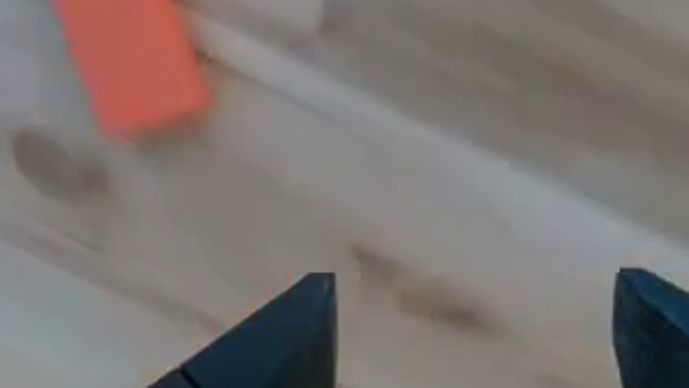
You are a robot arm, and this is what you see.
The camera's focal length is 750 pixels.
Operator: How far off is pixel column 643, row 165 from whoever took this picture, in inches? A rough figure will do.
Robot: 8 inches
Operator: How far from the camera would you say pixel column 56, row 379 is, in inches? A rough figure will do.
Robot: 10 inches
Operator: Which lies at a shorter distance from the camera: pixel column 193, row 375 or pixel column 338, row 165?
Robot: pixel column 193, row 375
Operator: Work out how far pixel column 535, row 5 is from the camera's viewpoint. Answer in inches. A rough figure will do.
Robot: 8 inches
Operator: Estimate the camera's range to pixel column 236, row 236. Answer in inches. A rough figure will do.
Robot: 9 inches
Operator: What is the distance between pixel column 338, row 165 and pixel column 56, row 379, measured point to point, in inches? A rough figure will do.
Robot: 5 inches
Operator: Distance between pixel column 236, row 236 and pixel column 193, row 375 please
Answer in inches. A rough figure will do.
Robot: 7 inches
